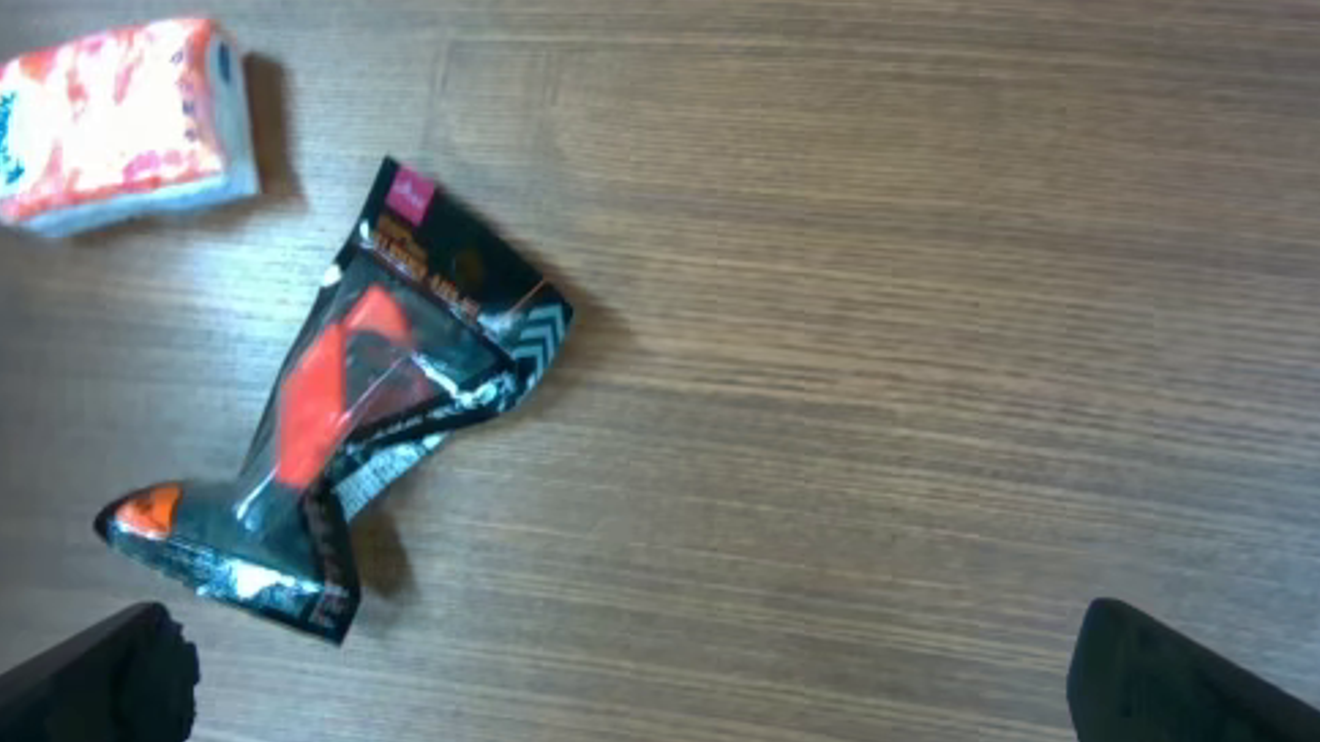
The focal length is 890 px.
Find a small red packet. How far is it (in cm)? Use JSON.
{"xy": [118, 107], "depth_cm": 25.4}
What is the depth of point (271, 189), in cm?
28.2
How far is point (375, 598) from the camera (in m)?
0.262
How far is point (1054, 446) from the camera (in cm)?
24.7
